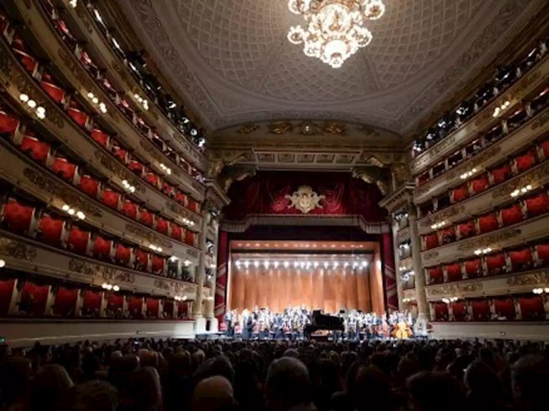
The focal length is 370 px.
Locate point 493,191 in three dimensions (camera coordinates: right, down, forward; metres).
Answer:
(8.86, -0.58, 15.07)

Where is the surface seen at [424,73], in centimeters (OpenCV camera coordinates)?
(702, -618, 1744)

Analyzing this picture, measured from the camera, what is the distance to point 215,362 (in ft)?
11.6

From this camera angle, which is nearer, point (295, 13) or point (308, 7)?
point (308, 7)

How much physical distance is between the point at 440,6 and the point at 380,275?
15.9 metres

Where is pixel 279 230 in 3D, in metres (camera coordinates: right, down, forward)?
(0.31, 1.72, 26.08)

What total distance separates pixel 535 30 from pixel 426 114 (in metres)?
6.81

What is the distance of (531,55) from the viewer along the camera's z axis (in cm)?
1388

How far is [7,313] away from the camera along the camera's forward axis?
8.66 m

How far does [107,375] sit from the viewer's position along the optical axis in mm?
3723

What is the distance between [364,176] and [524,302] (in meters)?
12.0

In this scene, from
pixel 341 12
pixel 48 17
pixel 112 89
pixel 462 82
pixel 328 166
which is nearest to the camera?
pixel 48 17

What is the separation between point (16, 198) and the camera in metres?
9.16

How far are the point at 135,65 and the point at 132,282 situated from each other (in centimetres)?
869

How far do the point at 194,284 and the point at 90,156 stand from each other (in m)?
9.14

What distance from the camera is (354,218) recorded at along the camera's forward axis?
24734 mm

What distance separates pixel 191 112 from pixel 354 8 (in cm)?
1097

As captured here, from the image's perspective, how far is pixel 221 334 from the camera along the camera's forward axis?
64.3ft

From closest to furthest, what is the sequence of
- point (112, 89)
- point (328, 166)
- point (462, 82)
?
point (112, 89), point (462, 82), point (328, 166)

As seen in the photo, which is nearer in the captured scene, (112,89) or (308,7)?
(308,7)

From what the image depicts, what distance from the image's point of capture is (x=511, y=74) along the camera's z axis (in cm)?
1454

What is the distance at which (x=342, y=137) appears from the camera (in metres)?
22.0

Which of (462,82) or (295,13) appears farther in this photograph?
(462,82)
